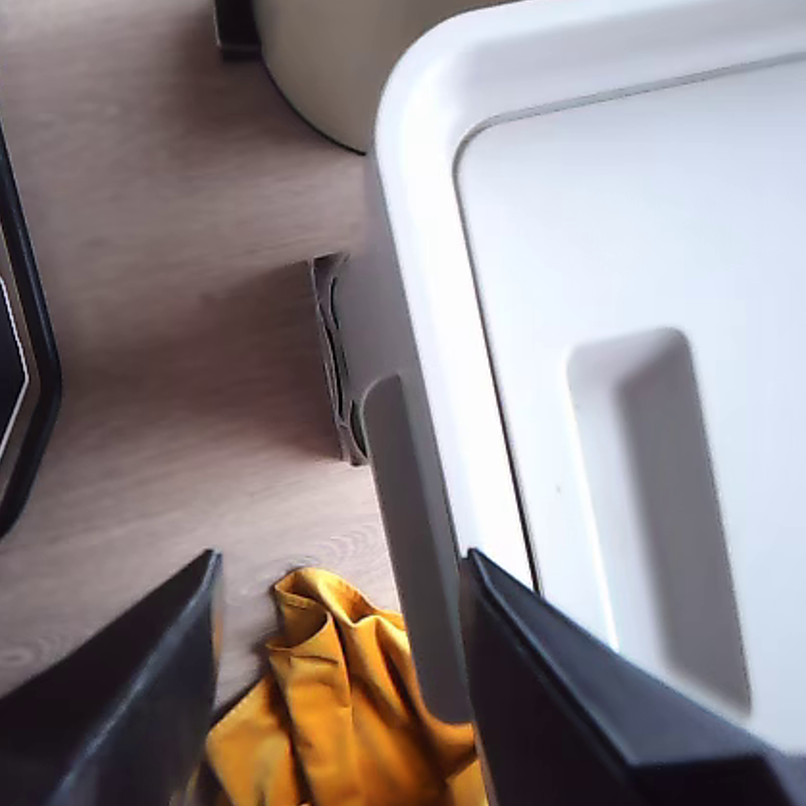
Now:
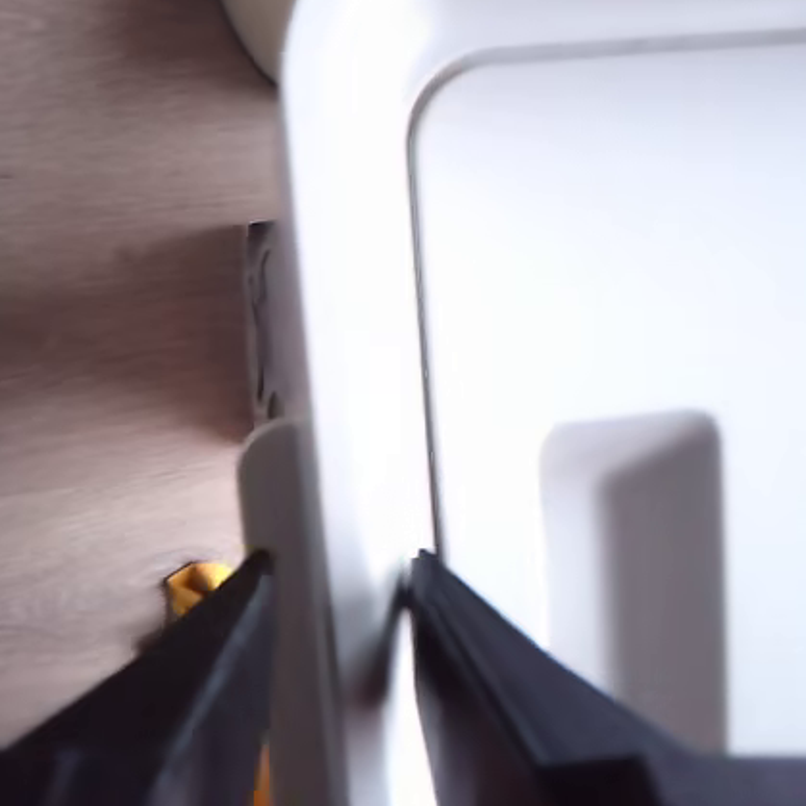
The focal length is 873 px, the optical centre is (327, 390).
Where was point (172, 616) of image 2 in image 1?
[282, 619]
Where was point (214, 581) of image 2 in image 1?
[315, 585]
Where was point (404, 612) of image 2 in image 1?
moved
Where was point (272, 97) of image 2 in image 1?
[321, 144]
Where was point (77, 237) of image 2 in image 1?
[164, 289]
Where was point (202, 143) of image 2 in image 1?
[264, 193]
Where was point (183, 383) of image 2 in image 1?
[269, 408]
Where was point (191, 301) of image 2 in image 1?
[268, 333]
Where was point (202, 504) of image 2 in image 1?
[297, 516]
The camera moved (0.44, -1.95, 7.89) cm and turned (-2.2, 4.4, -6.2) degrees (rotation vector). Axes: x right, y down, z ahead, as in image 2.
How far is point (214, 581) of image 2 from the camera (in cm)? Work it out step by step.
Same point in image 1: (315, 585)
Lens distortion: small
With the camera's turn undone = (315, 585) rotated by (2.2, -4.4, 6.2) degrees = (229, 545)
Shift in y = 545 − 581 = -36 px
Pixels from centre = 545 − 390 = 155 px
Depth = (focal length × move down − pixels from centre × move ahead) / shift = (873 × (-1.95) − 155 × 7.89) / (-36) = (-1702.35 − 1222.95) / (-36) = -2925.3 / (-36) = 81.3 cm
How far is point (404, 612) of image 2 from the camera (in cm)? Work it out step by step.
Same point in image 1: it moved, so can't triangulate
Depth ≈ 12.1 cm
